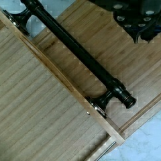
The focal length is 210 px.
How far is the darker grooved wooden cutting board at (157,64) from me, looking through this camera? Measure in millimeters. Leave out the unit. 409
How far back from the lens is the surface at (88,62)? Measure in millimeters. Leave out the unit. 376
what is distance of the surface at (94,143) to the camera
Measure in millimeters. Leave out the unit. 412
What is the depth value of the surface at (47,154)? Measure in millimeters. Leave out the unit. 432
